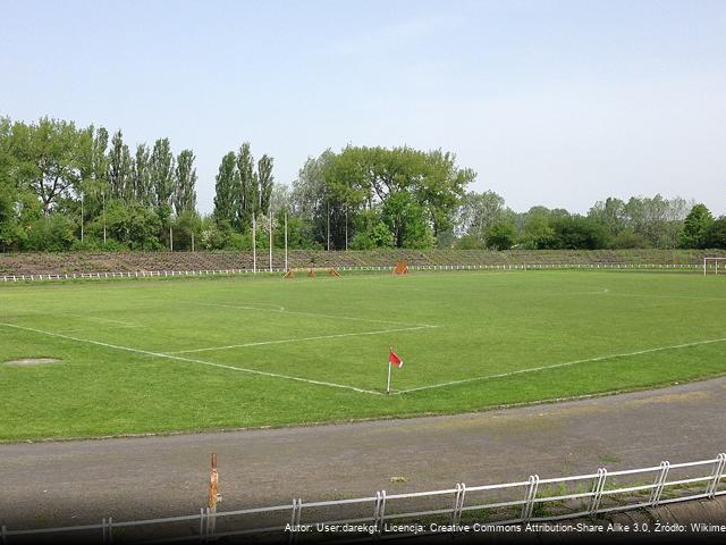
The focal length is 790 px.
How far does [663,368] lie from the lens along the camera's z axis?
25.5 meters

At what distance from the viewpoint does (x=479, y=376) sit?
943 inches

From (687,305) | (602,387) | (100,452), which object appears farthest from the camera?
(687,305)

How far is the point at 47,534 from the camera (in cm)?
805

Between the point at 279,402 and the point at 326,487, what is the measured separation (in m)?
7.23

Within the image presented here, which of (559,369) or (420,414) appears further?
(559,369)

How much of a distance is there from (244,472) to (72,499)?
2910 mm

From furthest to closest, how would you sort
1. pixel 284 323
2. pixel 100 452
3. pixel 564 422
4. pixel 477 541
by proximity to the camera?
pixel 284 323 > pixel 564 422 > pixel 100 452 > pixel 477 541

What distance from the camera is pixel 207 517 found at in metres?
8.38

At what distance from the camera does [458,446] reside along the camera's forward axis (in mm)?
15572

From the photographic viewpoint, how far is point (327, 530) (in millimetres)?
9203

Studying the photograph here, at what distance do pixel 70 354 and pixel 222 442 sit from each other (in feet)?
47.5

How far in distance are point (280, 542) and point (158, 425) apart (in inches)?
360

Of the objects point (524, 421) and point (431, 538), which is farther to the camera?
point (524, 421)

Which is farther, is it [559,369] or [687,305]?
[687,305]

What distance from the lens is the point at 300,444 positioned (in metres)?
15.7

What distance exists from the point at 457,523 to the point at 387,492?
10.4 ft

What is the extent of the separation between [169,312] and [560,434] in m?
32.0

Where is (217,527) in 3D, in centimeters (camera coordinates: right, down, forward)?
(-184, 321, 994)

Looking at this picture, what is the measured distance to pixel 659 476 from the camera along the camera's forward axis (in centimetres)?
1062

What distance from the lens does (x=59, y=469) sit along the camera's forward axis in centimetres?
1365

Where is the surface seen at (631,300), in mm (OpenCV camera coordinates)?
(18404, 1913, 54827)

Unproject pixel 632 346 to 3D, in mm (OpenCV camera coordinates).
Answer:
(10340, 2856, 30676)
